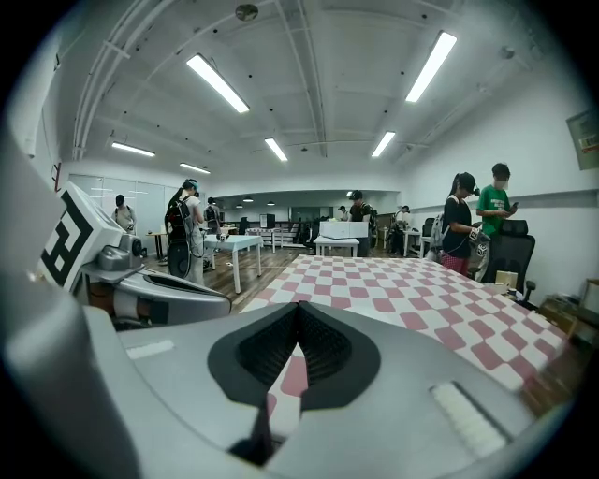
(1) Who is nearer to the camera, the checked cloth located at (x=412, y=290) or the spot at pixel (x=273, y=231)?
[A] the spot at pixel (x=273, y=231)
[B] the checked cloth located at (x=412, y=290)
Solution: [B] the checked cloth located at (x=412, y=290)
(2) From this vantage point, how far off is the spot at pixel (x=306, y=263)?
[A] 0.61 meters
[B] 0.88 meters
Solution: [B] 0.88 meters
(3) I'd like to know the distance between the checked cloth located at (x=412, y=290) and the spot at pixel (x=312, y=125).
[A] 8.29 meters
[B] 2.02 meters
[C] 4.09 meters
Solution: [C] 4.09 meters
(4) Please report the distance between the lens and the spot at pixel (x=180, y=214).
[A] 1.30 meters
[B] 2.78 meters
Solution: [A] 1.30 meters
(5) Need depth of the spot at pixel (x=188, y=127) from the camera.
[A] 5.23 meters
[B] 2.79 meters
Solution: [B] 2.79 meters
